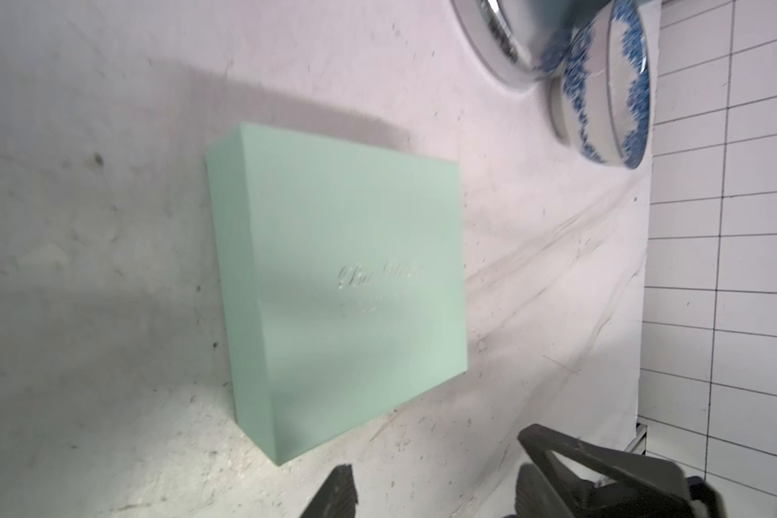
1. Across and up/down, how far is the bowl at (x=600, y=92) from where the TCP is pointing?
Depth aside, aligning with the bowl at (x=600, y=92) needs a move of 12.8 centimetres right and 8.9 centimetres up.
2. Report the distance the bowl at (x=600, y=92) lies ahead of the fingertips along the gripper's heading.
The bowl at (x=600, y=92) lies ahead of the gripper tips, along the gripper axis, by 20.5 centimetres.
